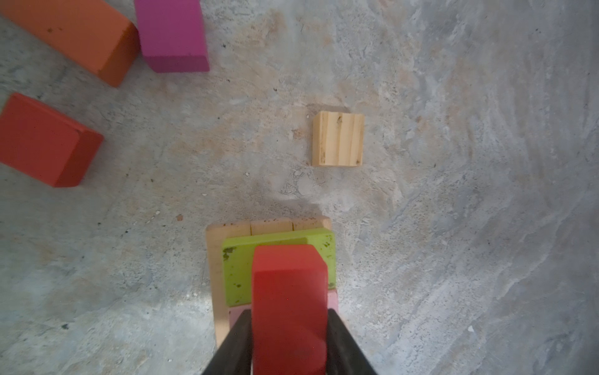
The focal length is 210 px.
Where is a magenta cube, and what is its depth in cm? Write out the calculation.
Position in the image: (169, 20)
Edge pixels: (140, 39), (204, 31)
Apparent size = √((204 − 140)² + (39 − 31)²) = 64 px
Actual size ≈ 3.1 cm
Distance = focal length × actual size / apparent size = 210 × 3.1 / 64 = 10.2 cm
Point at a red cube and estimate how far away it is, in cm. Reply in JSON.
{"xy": [48, 146], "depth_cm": 9.8}
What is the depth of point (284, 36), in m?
0.131
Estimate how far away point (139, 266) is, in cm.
12.3
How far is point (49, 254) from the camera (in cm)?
11.3
